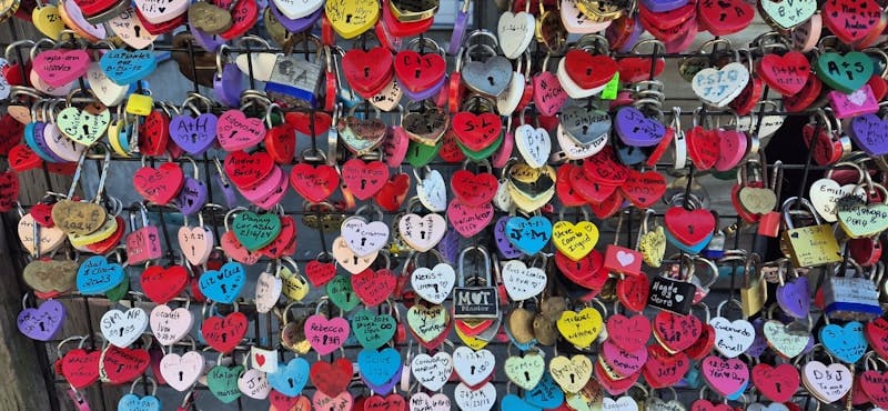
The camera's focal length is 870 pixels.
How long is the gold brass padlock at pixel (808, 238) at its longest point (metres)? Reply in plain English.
Best guess, 0.066 m.
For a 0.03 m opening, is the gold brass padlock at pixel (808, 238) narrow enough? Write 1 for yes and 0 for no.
0
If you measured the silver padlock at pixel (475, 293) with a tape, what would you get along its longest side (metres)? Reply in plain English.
Around 0.064 m long.
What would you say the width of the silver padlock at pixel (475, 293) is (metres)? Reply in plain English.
0.039 m or so.
